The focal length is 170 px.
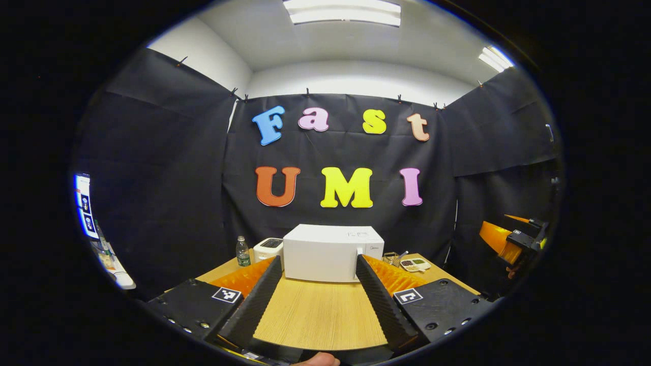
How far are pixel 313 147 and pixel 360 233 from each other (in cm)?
71.8

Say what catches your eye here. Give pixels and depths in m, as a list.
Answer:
- seemingly closed microwave (331, 252): 0.563 m

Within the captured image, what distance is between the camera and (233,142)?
1043 millimetres

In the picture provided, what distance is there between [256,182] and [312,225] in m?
0.524

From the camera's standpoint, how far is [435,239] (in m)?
0.915

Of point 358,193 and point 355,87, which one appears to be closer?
point 358,193

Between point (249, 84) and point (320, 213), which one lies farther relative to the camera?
point (249, 84)

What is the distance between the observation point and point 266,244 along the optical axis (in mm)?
678

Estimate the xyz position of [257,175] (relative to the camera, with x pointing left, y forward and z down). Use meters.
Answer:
(0.457, 1.049, -0.071)

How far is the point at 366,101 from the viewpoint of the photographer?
3.737ft

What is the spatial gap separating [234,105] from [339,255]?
144.1 centimetres

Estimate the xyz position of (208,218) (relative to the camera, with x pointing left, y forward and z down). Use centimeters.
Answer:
(74.2, 83.4, 24.9)

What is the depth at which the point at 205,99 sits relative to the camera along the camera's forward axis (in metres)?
0.774

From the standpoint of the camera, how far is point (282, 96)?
3.775 feet

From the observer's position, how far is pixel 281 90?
4.373ft

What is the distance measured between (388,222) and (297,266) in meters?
0.672

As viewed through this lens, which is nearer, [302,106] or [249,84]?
[302,106]

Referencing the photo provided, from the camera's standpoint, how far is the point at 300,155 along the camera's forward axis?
3.540 ft
